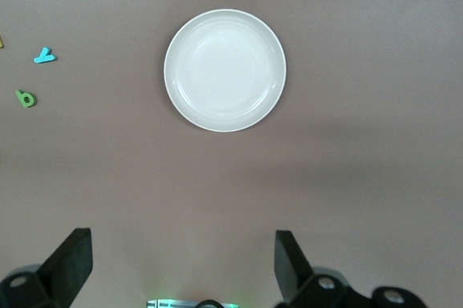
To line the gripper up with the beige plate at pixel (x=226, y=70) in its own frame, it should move 5 cm right and 11 cm up.
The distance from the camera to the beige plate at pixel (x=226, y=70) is 53 cm.
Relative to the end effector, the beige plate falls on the right.
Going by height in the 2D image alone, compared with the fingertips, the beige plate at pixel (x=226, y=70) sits higher.
